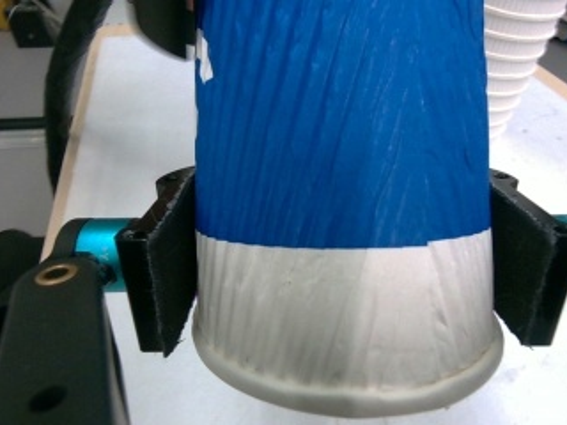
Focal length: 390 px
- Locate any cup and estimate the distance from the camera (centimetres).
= (342, 177), 7 cm
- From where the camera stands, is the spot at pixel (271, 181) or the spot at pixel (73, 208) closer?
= spot at pixel (271, 181)
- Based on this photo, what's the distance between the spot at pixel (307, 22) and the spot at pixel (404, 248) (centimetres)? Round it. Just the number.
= 4
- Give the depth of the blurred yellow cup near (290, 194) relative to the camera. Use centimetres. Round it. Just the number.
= can't see any blurred yellow cup
